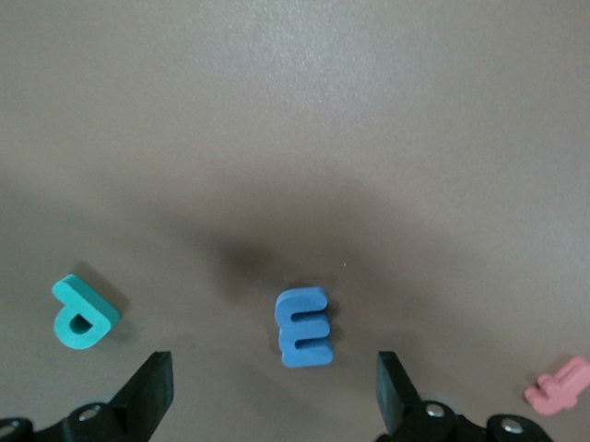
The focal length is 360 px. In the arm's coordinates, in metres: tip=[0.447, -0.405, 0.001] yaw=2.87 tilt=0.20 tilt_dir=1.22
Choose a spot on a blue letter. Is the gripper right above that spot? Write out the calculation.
Blue letter: at (302, 326)
Where the gripper would land: (277, 346)
Offset right in the image ≈ 0.014 m
Offset up in the image ≈ 0.013 m
Image right, in the arm's axes = (cos(yaw), sin(yaw)) = (cos(2.87), sin(2.87)) = (-0.963, 0.268)
Image up, in the arm's axes = (-sin(yaw), cos(yaw)) = (-0.268, -0.963)
Move = offset right · image right + offset up · image up = 0.014 · (-0.963, 0.268) + 0.013 · (-0.268, -0.963) = (-0.017, -0.009) m
New position = tip + move = (0.447, -0.405) + (-0.017, -0.009) = (0.430, -0.414) m
Distance to move = √((-0.017)² + (-0.009)²) = 0.019 m
Lined up (within 0.02 m)? 0.019 < 0.02, so yes
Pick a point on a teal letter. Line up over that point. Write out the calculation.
Teal letter: at (82, 313)
Where the gripper would land: (277, 346)
Offset right in the image ≈ -0.087 m
Offset up in the image ≈ 0.022 m
Image right, in the arm's axes = (cos(yaw), sin(yaw)) = (cos(2.87), sin(2.87)) = (-0.963, 0.268)
Image up, in the arm's axes = (-sin(yaw), cos(yaw)) = (-0.268, -0.963)
Move = offset right · image right + offset up · image up = -0.087 · (-0.963, 0.268) + 0.022 · (-0.268, -0.963) = (0.078, -0.045) m
New position = tip + move = (0.447, -0.405) + (0.078, -0.045) = (0.525, -0.450) m
Distance to move = √(0.078² + (-0.045)²) = 0.090 m
Lined up before moving (within 0.02 m)? 0.090 ≥ 0.02, so no
